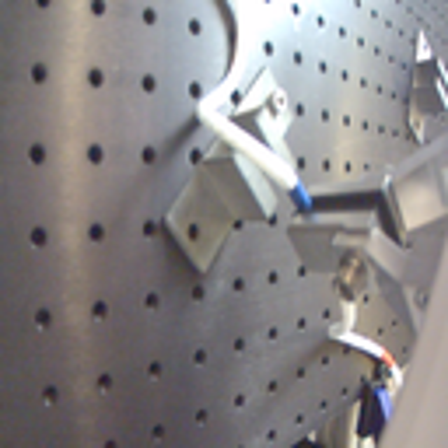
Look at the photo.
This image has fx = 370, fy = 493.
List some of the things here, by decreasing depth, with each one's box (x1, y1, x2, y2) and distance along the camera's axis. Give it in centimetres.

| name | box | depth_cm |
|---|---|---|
| metal bracket | [410, 32, 448, 144] | 30.3 |
| metal bracket | [164, 70, 294, 273] | 17.2 |

